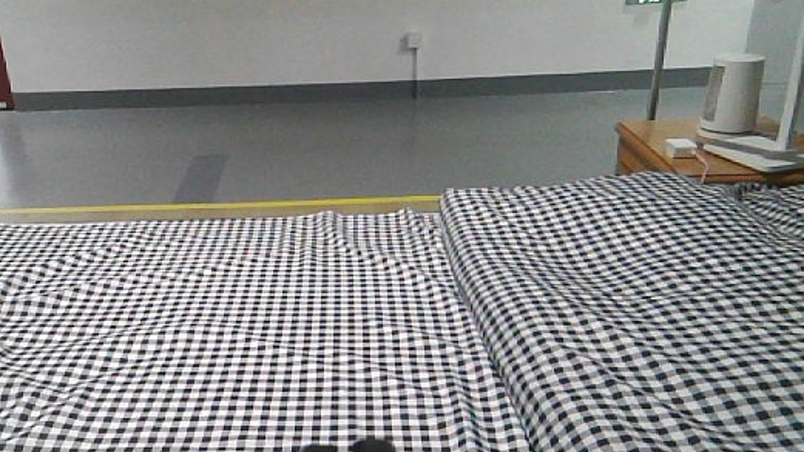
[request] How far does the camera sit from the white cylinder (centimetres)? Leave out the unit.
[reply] 186
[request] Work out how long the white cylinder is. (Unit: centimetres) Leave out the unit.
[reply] 19
